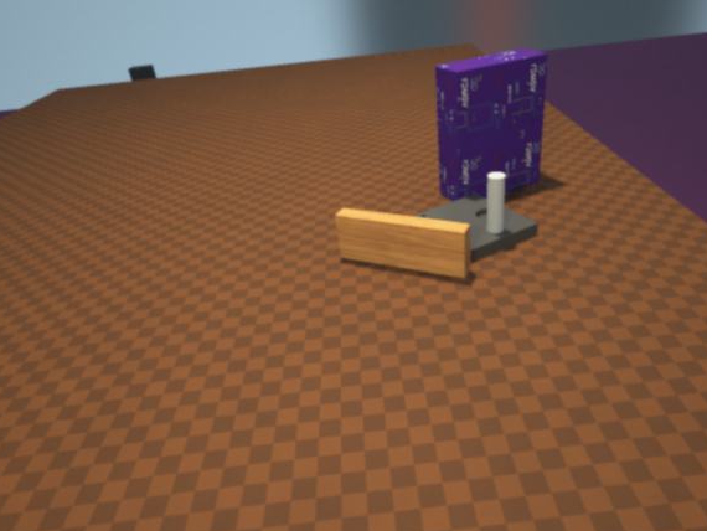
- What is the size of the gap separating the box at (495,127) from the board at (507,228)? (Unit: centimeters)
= 0.4
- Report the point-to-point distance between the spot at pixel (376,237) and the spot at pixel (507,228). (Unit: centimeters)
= 11.9
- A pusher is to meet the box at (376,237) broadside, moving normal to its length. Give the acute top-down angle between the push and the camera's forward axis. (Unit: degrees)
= 28
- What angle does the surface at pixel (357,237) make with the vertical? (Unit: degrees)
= 0
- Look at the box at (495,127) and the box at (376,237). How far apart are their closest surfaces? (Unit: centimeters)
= 11.3
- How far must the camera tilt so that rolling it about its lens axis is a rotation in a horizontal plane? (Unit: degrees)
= 59
